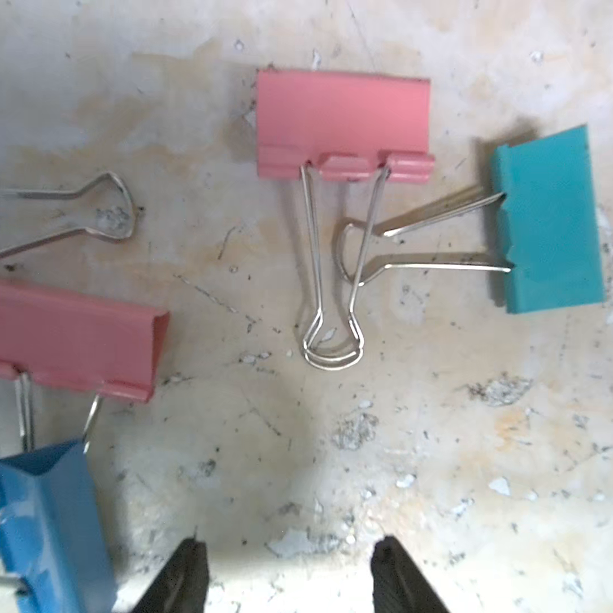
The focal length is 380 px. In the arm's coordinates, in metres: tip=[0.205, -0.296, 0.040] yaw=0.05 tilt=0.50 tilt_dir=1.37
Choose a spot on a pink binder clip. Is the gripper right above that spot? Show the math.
Pink binder clip: pixel (344, 125)
Spot straight below the gripper: (285, 505)
Error right in the image ≈ 0.014 m
Error up in the image ≈ 0.107 m
Image right, in the arm's axes = (cos(yaw), sin(yaw)) = (cos(0.05), sin(0.05)) = (0.999, 0.050)
Image up, in the arm's axes = (-sin(yaw), cos(yaw)) = (-0.050, 0.999)
Move = error right * image right + error up * image up = 0.014 * (0.999, 0.050) + 0.107 * (-0.050, 0.999) = (0.009, 0.108) m
New position = tip + move = (0.205, -0.296) + (0.009, 0.108) = (0.214, -0.188) m
Length of the move = sqrt(0.009^2 + 0.108^2) = 0.108 m
Lined up (within 0.02 m)? 0.108 >= 0.02, so no
